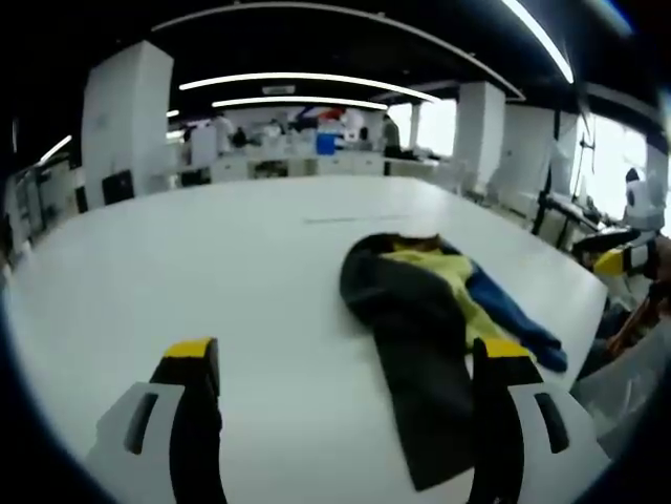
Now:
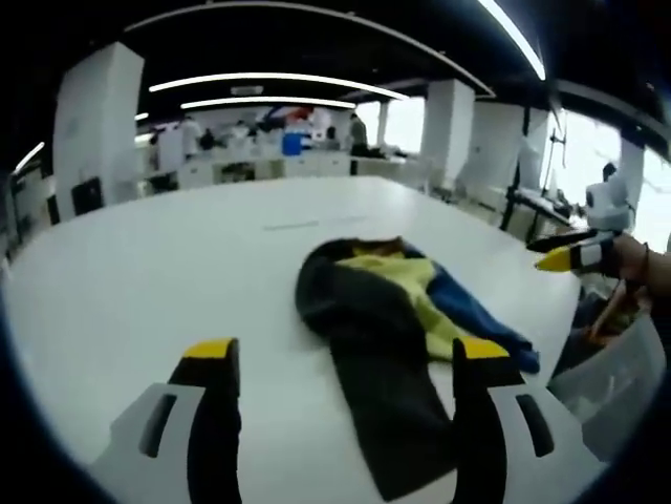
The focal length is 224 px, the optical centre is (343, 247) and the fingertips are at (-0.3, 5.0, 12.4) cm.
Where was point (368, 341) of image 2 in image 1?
[412, 329]
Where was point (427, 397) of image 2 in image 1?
[464, 387]
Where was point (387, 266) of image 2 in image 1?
[427, 261]
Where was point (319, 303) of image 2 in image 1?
[364, 291]
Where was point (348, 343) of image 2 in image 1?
[391, 332]
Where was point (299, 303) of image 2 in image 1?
[343, 291]
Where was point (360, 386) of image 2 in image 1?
[402, 373]
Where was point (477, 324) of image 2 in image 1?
[511, 321]
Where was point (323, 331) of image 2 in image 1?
[367, 319]
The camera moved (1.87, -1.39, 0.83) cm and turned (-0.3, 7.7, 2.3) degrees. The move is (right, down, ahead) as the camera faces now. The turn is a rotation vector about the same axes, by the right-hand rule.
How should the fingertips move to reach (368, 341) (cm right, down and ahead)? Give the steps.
Same point in image 1: (412, 329)
Lens distortion: small
With the camera's turn undone = (412, 329) rotated by (0.3, -7.7, -2.3) degrees = (383, 323)
Parallax in y = 323 − 341 = -18 px
Pixels from centre = 323 − 247 = 76 px
Depth = (focal length × move down − pixels from centre × move ahead) / parallax = (224 × (-1.39) − 76 × 0.83) / (-18) = (-311.36 − 63.08) / (-18) = -374.44 / (-18) = 20.8 cm
Right of the camera ≈ 2.5 cm
Down from the camera ≈ 9.4 cm
Offset = (right, down, depth) − fingertips = (2.5, 9.4, 20.8) − (-0.3, 5.0, 12.4) = (2.8, 4.4, 8.4) cm
Is that point where the fingertips would close? no
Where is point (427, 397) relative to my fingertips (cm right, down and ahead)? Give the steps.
Same point in image 1: (464, 387)
Lens distortion: large, but it mostly cancels out here
With the camera's turn undone = (464, 387) rotated by (0.3, -7.7, -2.3) degrees = (432, 373)
Parallax in y = 373 − 397 = -24 px
Pixels from centre = 373 − 247 = 126 px
Depth = (focal length × move down − pixels from centre × move ahead) / parallax = (224 × (-1.39) − 126 × 0.83) / (-24) = (-311.36 − 104.58) / (-24) = -415.94 / (-24) = 17.3 cm
Right of the camera ≈ 8.3 cm
Down from the camera ≈ 14.9 cm
Offset = (right, down, depth) − fingertips = (8.3, 14.9, 17.3) − (-0.3, 5.0, 12.4) = (8.6, 9.9, 4.9) cm
Is that point where the fingertips would close? no
